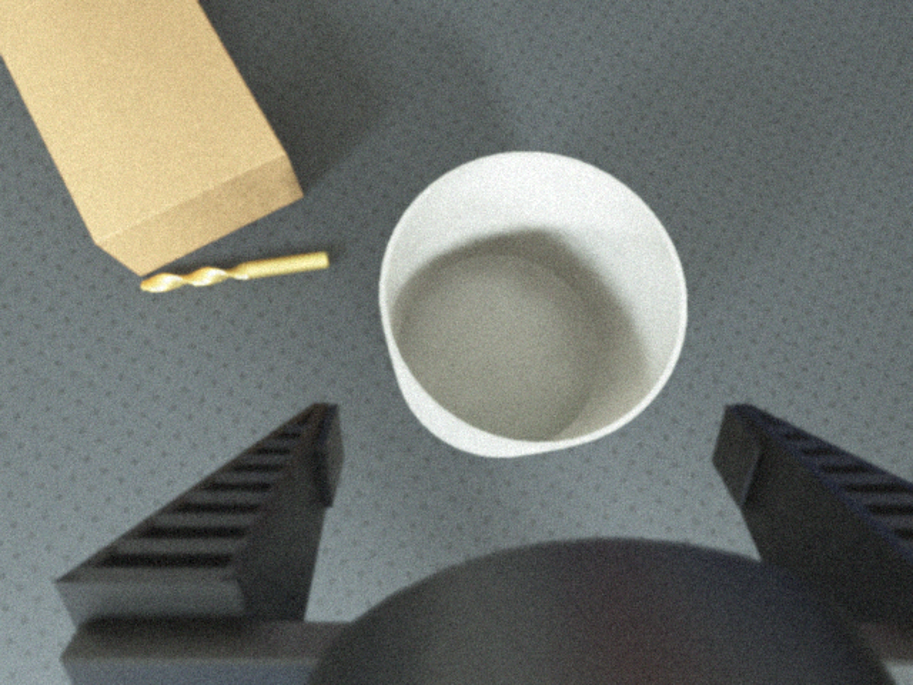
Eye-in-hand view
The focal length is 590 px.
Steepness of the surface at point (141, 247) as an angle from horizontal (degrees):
90
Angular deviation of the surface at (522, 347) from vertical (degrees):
90
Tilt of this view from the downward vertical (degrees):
13
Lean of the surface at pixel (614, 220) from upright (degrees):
0
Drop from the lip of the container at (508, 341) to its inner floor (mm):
102
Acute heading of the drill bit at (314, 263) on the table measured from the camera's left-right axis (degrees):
10
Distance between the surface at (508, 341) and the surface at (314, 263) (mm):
113
